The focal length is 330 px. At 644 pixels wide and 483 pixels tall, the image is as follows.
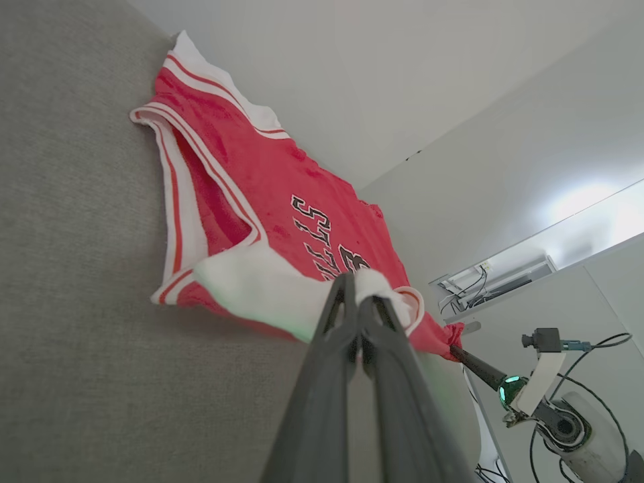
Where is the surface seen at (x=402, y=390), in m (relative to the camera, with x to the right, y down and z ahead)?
(0.016, 0.029, 0.063)

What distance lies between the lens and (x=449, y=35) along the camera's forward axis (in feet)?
1.760

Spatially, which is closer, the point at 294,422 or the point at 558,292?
the point at 294,422

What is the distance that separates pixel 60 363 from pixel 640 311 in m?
1.400

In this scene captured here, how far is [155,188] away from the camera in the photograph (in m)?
0.215

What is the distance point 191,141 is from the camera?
25.2 centimetres

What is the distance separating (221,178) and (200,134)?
43mm

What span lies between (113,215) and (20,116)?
0.064 m

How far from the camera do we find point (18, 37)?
19.1 centimetres

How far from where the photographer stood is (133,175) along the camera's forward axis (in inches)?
8.20

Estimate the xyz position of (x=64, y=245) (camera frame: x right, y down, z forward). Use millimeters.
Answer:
(-120, 2, 166)

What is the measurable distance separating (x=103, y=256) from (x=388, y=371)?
0.165m

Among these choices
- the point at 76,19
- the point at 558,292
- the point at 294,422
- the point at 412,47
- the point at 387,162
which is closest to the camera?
the point at 294,422

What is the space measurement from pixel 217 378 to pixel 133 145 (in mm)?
151

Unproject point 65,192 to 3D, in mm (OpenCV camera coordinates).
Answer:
(-127, -24, 175)

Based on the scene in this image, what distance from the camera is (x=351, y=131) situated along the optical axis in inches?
26.65

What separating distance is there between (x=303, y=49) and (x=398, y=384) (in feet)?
1.842

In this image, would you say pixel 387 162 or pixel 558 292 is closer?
pixel 387 162

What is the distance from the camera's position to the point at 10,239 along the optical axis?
0.495 ft

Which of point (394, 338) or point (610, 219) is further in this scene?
point (610, 219)

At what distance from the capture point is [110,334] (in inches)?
6.58

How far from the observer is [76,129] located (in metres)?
0.193

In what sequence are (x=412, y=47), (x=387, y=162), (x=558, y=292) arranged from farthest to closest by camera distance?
(x=558, y=292), (x=387, y=162), (x=412, y=47)
